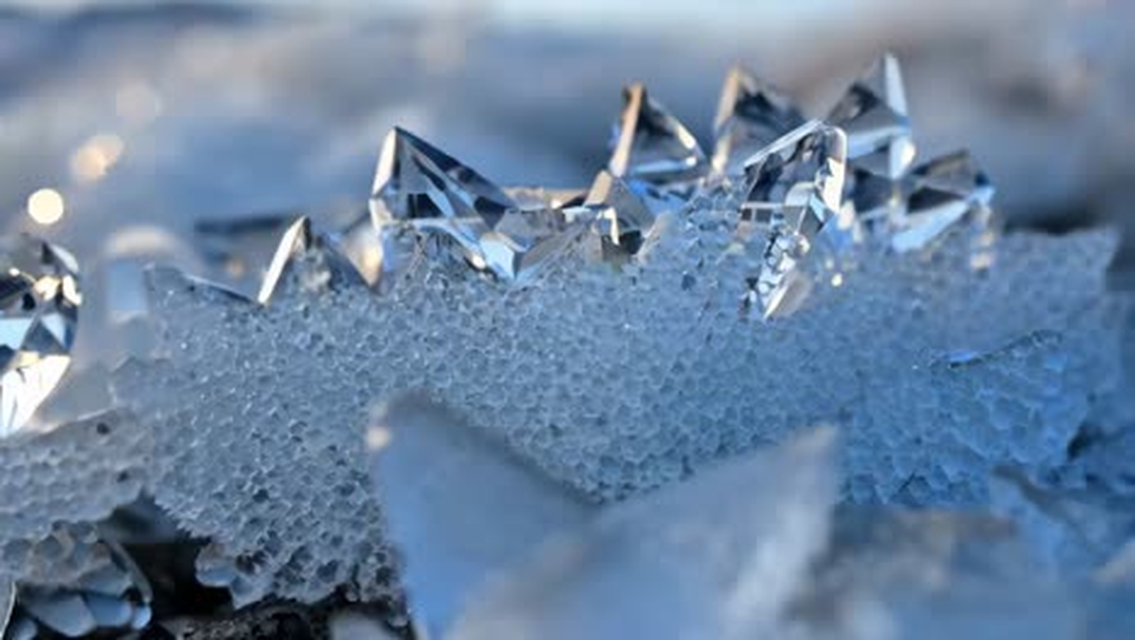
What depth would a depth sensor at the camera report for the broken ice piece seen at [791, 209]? About 23.4 cm.
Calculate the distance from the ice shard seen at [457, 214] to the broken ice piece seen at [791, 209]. About 3.4 cm.
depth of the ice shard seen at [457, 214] About 23.2 cm.
